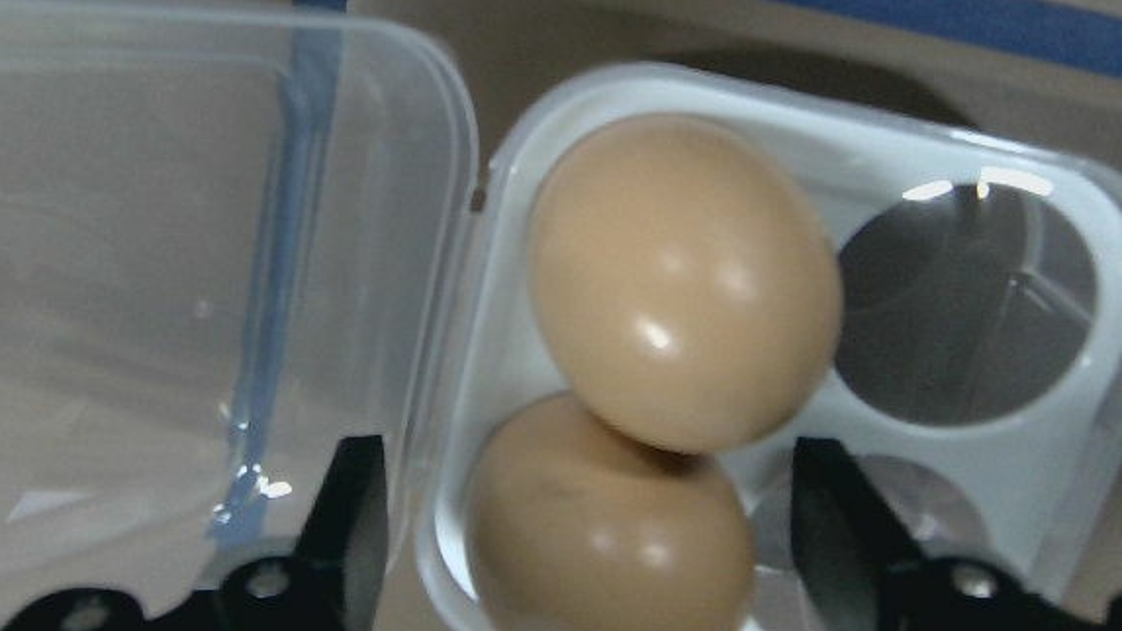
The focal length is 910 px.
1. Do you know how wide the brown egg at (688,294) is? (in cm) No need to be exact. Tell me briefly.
Close to 4 cm.
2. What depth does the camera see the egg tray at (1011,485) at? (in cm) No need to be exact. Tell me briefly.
Its depth is about 15 cm.
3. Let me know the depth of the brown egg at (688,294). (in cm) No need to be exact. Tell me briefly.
It's 11 cm away.
